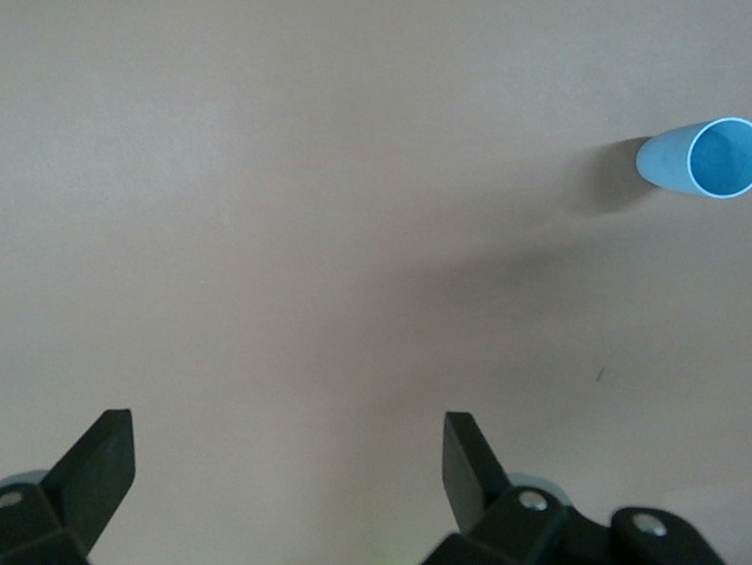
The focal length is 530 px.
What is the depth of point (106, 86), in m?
0.579
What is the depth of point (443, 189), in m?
0.604
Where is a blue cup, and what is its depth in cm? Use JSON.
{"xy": [705, 157], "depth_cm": 56.6}
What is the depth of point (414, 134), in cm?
59.4
